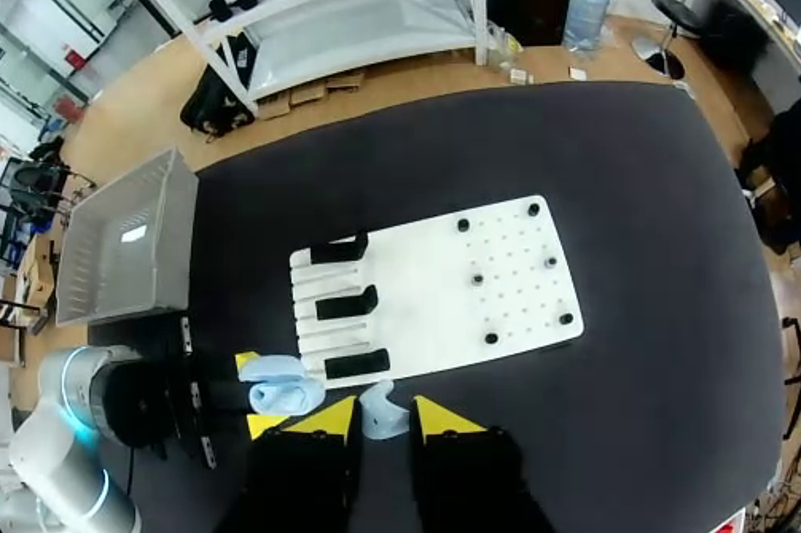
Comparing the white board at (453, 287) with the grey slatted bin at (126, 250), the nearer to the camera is the white board.
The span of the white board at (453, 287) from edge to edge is 15.5 centimeters.
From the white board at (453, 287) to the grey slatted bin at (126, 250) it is 55.8 centimeters.
